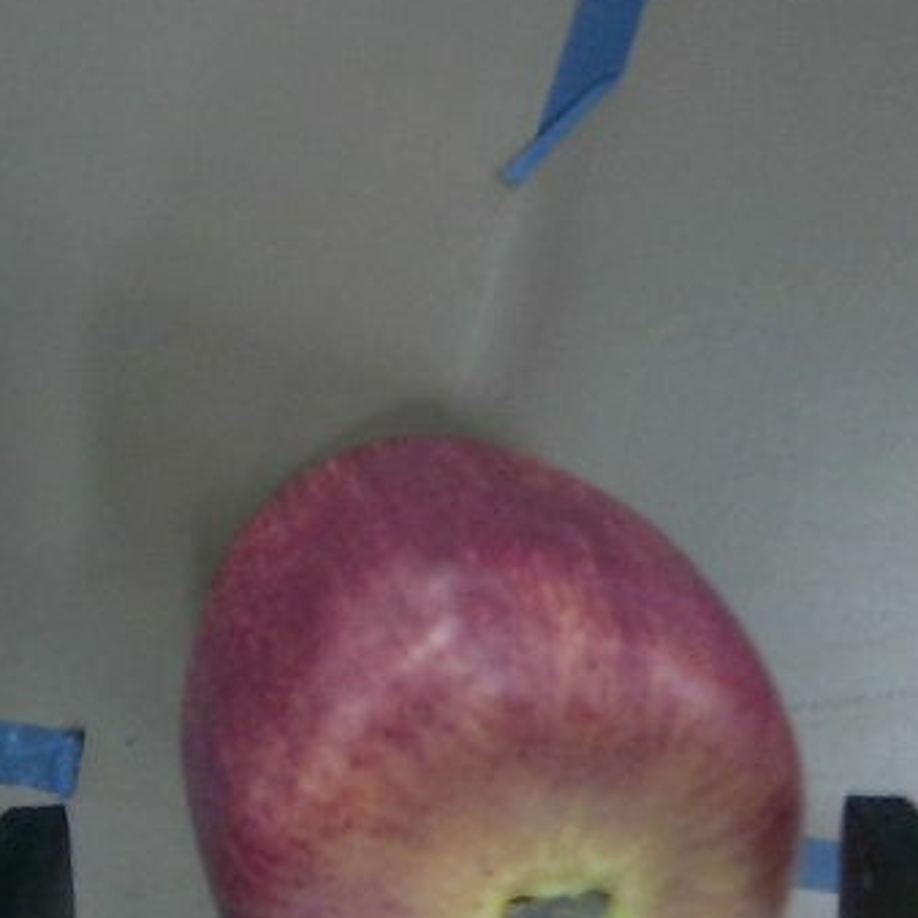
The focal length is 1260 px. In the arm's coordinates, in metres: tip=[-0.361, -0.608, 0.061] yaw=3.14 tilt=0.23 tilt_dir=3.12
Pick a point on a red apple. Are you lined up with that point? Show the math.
Red apple: at (471, 786)
Where the gripper would land: (443, 822)
Error right in the image ≈ 0.003 m
Error up in the image ≈ 0.005 m
Image right, in the arm's axes = (cos(yaw), sin(yaw)) = (cos(3.14), sin(3.14)) = (-1.000, 0.002)
Image up, in the arm's axes = (-sin(yaw), cos(yaw)) = (-0.002, -1.000)
Move = error right · image right + error up · image up = 0.003 · (-1.000, 0.002) + 0.005 · (-0.002, -1.000) = (-0.003, -0.005) m
Target = tip + move = (-0.361, -0.608) + (-0.003, -0.005) = (-0.364, -0.613) m
Length of the move = √((-0.003)² + (-0.005)²) = 0.006 m
Lined up (within 0.02 m)? 0.006 < 0.02, so yes
